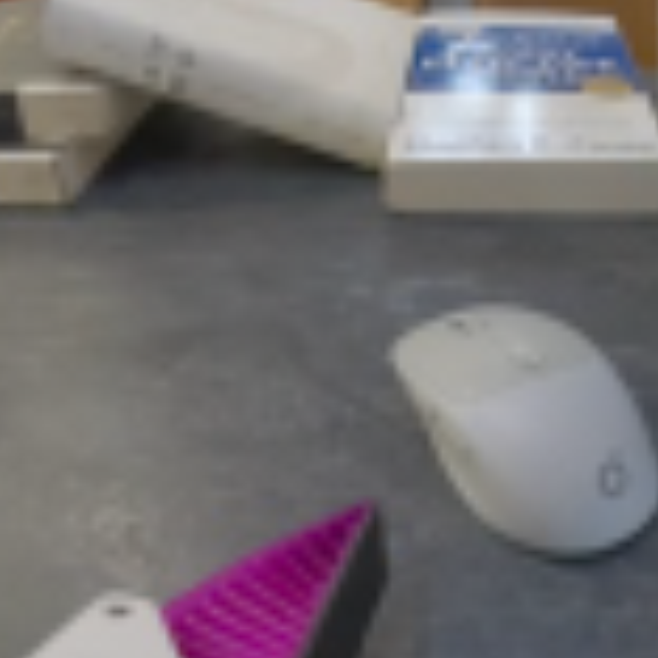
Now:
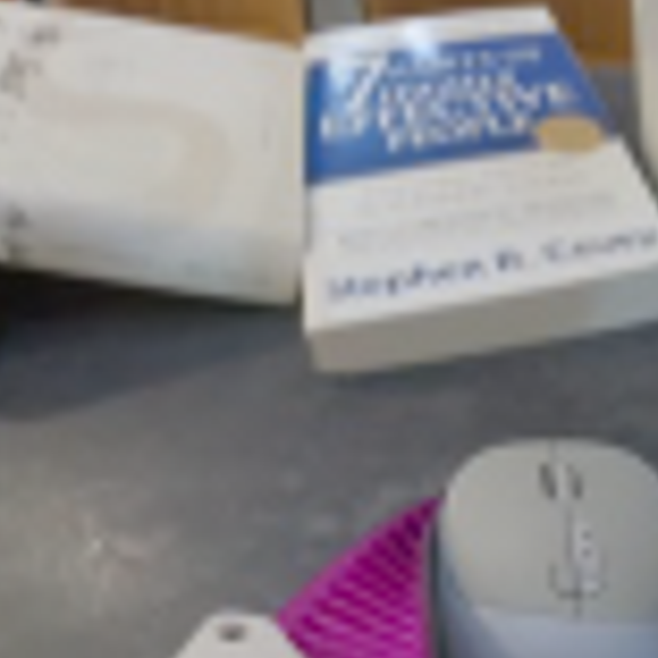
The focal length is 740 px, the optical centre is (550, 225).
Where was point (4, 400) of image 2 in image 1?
[127, 204]
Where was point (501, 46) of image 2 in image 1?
[571, 34]
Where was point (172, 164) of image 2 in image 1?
[309, 54]
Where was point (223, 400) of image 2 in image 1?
[309, 216]
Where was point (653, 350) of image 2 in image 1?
[644, 232]
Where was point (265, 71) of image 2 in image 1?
[387, 23]
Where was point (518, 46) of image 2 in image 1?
[584, 36]
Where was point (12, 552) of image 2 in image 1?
[105, 289]
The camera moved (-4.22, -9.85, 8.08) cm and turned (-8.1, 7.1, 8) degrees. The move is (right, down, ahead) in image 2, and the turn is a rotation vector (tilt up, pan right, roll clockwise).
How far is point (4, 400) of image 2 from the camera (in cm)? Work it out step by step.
Same point in image 1: (127, 204)
Lens distortion: too large to triangulate
Depth ~ 24.0 cm
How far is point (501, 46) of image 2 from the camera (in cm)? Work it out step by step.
Same point in image 1: (571, 34)
Lens distortion: small
Without the rotation = (571, 34) rotated by (8.1, -7.1, -8) degrees = (442, -79)
Shift in y = -79 - 46 = -125 px
Pixels from centre = -79 - 225 = -304 px
Depth = (focal length * move down - pixels from centre * move ahead) / shift = (740 * (-9.85) - (-304) * 8.08) / (-125) = (-7289 - (-2456.32)) / (-125) = -4832.68 / (-125) = 38.7 cm
